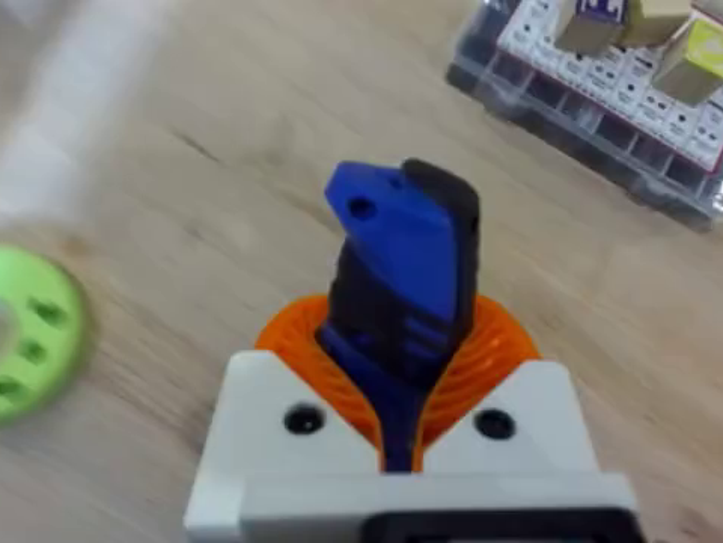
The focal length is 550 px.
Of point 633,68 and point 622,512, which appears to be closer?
point 622,512

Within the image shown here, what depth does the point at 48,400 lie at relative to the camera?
295 millimetres

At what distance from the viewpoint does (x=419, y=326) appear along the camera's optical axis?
0.492 feet

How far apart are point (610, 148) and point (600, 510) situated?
30.8 cm

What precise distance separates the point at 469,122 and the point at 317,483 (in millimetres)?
310

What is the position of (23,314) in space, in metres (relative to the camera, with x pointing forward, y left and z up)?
(0.281, 0.168, -0.021)

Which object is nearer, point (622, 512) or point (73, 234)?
point (622, 512)

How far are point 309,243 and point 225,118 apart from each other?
9.4 cm

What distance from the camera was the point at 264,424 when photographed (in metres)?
0.113

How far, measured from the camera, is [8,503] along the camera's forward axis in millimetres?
286

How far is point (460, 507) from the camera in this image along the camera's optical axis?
0.293 feet

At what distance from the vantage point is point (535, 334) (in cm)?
34.4

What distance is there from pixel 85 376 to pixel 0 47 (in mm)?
202

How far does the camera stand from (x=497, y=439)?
0.368ft

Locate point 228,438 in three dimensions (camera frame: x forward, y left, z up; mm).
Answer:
(110, 26, -33)

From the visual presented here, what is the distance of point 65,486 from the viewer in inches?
11.41

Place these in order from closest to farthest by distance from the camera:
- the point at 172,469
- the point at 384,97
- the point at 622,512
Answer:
1. the point at 622,512
2. the point at 172,469
3. the point at 384,97

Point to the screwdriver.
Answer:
(398,258)
